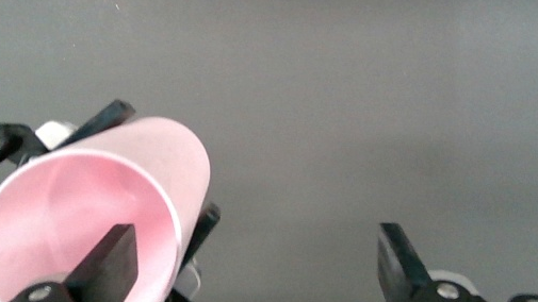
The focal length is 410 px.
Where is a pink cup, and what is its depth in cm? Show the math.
Position in the image: (31, 229)
Opposite edges: (3, 182), (186, 248)
Span in pixels = sqrt((186 - 3)^2 + (248 - 182)^2) = 195 px
Real span ≈ 7.9 cm
Depth = focal length * real span / span in pixels = 410 * 7.9 / 195 = 16.6 cm
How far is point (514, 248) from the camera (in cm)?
54.1
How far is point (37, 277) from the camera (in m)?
0.177
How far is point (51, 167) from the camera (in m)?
0.185
